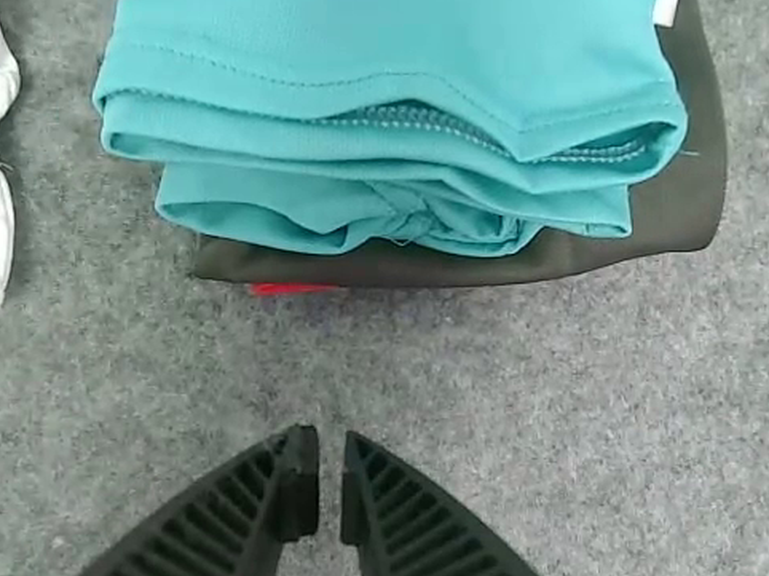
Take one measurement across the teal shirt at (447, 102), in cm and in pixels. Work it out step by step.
Actual span ≈ 14.3 cm
Edges: (94, 102), (680, 102)
Span in pixels = 680 - 94 = 586 px
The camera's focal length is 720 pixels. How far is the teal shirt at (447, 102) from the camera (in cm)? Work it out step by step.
Distance from the camera = focal length · actual span / span in pixels = 720 · 14.3 / 586 = 17.6 cm
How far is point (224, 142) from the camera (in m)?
0.173
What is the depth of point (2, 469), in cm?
20.8
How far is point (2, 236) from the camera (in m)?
0.208
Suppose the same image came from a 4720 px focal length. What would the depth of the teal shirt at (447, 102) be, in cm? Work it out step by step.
Distance from the camera = focal length · actual span / span in pixels = 4720 · 14.3 / 586 = 115.2 cm
